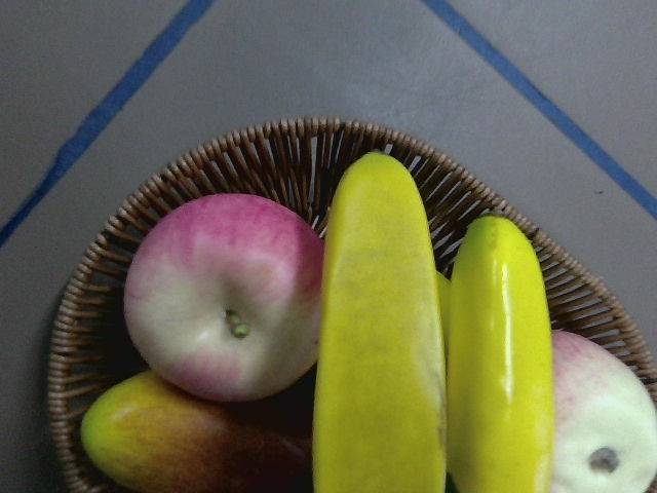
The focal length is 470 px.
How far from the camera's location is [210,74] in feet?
0.882

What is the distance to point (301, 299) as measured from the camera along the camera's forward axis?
0.168 meters

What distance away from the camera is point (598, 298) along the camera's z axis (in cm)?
24.7

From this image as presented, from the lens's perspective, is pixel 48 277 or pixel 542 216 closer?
pixel 48 277

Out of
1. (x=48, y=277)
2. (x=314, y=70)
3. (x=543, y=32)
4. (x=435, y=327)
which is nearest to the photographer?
(x=435, y=327)

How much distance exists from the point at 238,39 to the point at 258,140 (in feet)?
0.280

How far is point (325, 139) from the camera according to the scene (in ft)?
0.751

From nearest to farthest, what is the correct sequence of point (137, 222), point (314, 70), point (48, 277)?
1. point (137, 222)
2. point (48, 277)
3. point (314, 70)

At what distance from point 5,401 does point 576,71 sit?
39.0cm

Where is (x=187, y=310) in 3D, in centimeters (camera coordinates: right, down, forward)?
(-5.1, 2.4, 17.0)

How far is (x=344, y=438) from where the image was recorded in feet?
0.383

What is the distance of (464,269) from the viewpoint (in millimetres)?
151

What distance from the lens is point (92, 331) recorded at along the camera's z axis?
221 millimetres

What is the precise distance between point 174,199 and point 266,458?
11.9cm

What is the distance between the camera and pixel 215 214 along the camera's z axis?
17.5 centimetres

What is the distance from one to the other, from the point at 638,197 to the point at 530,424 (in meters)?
0.263

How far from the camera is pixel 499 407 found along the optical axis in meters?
0.121

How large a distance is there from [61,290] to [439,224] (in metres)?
0.207

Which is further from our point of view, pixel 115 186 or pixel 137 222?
pixel 115 186

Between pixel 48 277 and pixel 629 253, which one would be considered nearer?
pixel 48 277

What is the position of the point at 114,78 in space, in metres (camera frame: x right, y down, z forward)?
(-0.118, -0.091, 0.260)

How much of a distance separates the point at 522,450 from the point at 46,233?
0.818 ft

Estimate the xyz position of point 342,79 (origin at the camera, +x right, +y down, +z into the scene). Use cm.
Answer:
(0.7, -9.8, 28.2)
